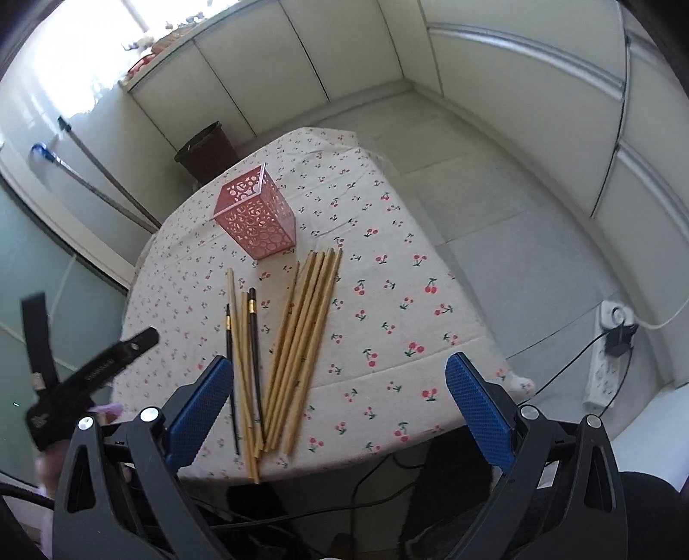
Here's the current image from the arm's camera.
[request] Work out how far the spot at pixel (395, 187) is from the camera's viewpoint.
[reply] Approx. 73.7 centimeters.
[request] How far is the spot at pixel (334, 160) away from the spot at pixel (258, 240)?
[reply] Approx. 22.1 centimeters.
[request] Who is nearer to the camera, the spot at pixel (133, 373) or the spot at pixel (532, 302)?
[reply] The spot at pixel (133, 373).
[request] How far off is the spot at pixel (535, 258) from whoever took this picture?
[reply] Approx. 47.8 centimeters.
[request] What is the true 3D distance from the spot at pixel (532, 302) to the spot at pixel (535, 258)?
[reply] Approx. 11.1 centimeters.
